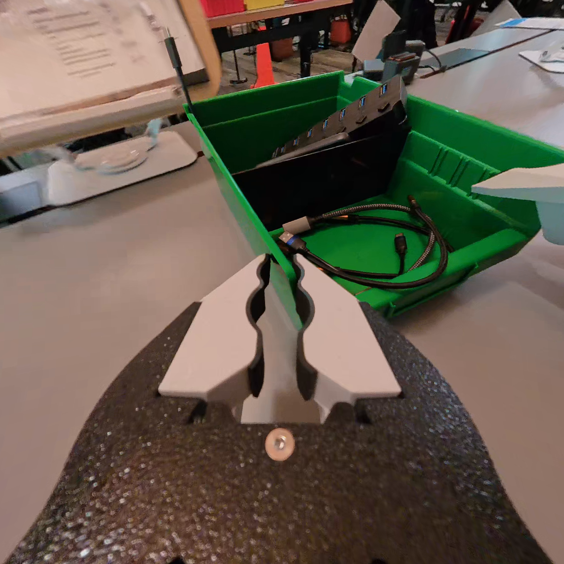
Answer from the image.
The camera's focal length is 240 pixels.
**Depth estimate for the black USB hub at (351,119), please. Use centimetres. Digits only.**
24.7

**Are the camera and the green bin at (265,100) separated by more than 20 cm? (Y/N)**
Y

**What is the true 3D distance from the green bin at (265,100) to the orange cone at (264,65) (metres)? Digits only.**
3.461

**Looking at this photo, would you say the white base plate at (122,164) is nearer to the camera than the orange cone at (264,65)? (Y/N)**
Y

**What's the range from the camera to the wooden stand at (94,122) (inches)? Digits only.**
10.5

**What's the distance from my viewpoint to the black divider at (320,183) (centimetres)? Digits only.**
24.5

